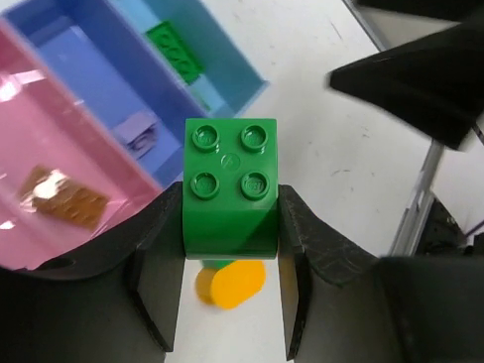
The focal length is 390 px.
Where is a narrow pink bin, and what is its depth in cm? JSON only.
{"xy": [8, 120], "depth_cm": 30.6}
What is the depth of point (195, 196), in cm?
12.9
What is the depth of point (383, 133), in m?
0.58
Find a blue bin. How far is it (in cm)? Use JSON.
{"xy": [109, 66], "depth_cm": 36.0}
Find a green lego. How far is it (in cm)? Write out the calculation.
Pixel: (230, 155)
Edge pixels: (230, 119), (230, 258)
Apparent span = 258 - 119 = 139 px
Physical span: about 4.7 cm
Depth = focal length * physical span / apparent span = 390 * 4.7 / 139 = 13.2 cm
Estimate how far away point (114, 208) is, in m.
0.34
